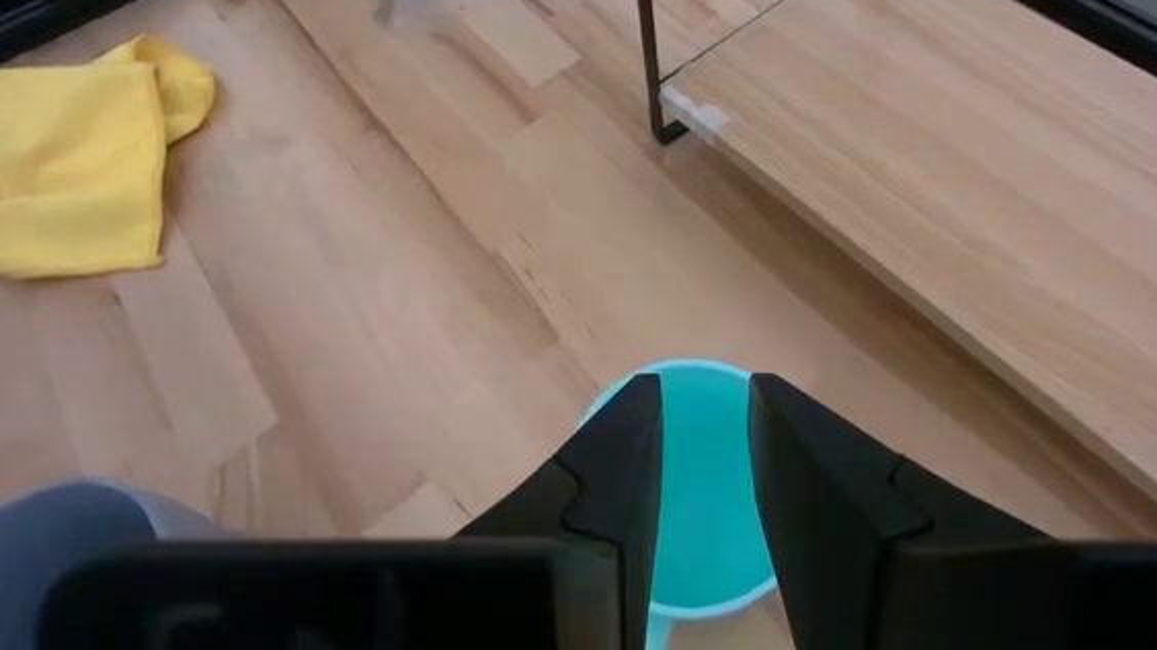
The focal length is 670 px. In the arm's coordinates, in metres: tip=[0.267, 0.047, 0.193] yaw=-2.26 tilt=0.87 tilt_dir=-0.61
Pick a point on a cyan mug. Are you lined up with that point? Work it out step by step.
Cyan mug: at (700, 407)
Going straight down, the gripper lands at: (719, 561)
Gap right in the picture ≈ -0.006 m
Gap up in the picture ≈ 0.045 m
Picture right, in the arm's axes = (cos(yaw), sin(yaw)) = (cos(-2.26), sin(-2.26)) = (-0.636, -0.772)
Picture up, in the arm's axes = (-sin(yaw), cos(yaw)) = (0.772, -0.636)
Move = gap right × picture right + gap up × picture up = -0.006 × (-0.636, -0.772) + 0.045 × (0.772, -0.636) = (0.039, -0.024) m
Target = tip + move = (0.267, 0.047) + (0.039, -0.024) = (0.306, 0.023) m
Distance to move = √(0.039² + (-0.024)²) = 0.046 m
Lined up (within 0.02 m)? 0.046 ≥ 0.02, so no
